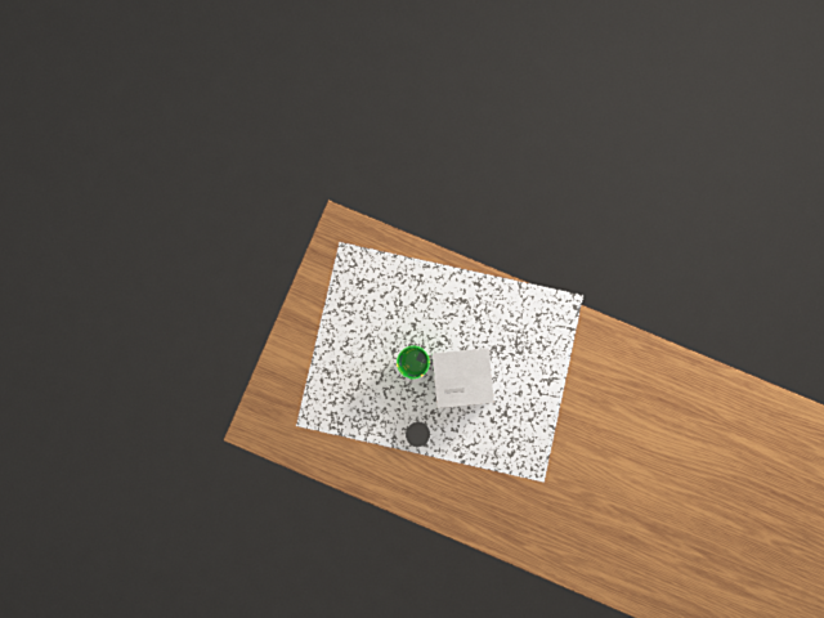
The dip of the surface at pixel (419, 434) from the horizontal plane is 0°.
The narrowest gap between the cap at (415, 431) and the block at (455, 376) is 0.048 metres.
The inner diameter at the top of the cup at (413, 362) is 0.060 metres.
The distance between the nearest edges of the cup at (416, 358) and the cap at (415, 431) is 0.097 metres.
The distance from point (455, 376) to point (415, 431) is 0.153 metres.
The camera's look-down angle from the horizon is 84°.
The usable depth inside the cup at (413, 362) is 0.070 metres.
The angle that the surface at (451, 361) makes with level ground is 0°.
